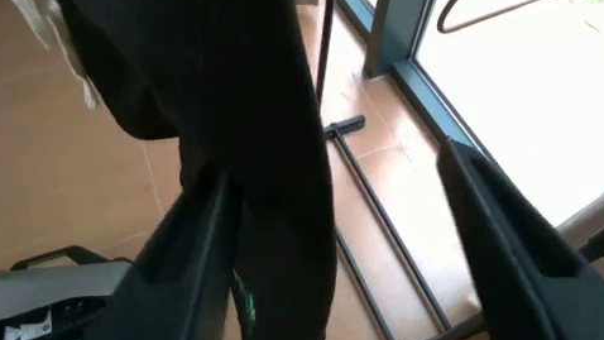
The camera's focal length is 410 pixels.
What distance separates the surface at (65, 99) from the camera (m)? 1.46
What's the camera's distance to the surface at (487, 87) (m)? 1.24
What distance separates the surface at (403, 32) from the camera (m)? 1.40
Which of these two is further from the camera: the surface at (396, 158), the surface at (535, 173)? surface at (396, 158)
